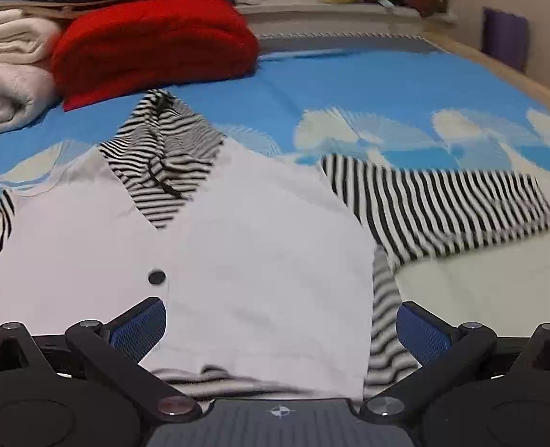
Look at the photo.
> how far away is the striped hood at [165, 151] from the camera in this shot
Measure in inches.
around 23.3 inches
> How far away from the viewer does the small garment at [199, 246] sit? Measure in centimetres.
around 43.8 centimetres
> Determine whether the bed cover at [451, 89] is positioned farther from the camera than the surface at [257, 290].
yes
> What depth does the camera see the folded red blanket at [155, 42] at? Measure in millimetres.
around 813 millimetres
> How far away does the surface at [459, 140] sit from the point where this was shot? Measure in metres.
around 0.644 metres
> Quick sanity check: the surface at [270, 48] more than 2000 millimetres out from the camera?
no
